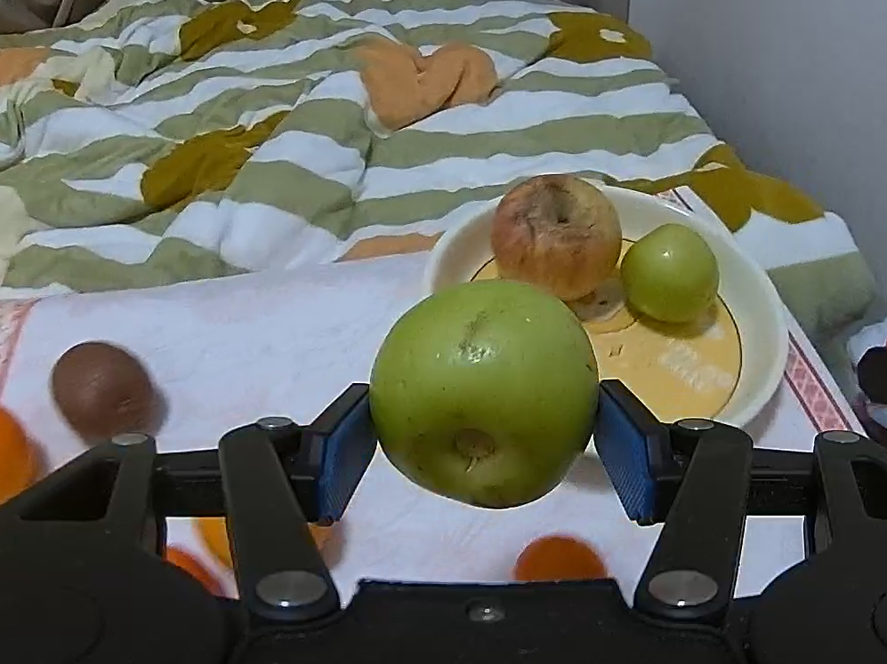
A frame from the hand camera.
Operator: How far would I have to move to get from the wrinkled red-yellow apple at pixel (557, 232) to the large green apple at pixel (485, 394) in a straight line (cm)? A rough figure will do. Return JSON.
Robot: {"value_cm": 23}
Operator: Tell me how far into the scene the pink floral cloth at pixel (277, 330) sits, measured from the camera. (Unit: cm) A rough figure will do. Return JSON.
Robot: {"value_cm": 36}
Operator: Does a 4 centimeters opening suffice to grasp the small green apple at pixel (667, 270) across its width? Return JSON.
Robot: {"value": false}
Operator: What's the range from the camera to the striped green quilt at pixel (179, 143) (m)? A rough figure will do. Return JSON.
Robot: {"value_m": 0.81}
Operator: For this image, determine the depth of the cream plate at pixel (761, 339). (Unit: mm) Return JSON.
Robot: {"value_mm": 349}
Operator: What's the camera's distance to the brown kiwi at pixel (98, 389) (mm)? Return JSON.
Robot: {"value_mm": 275}
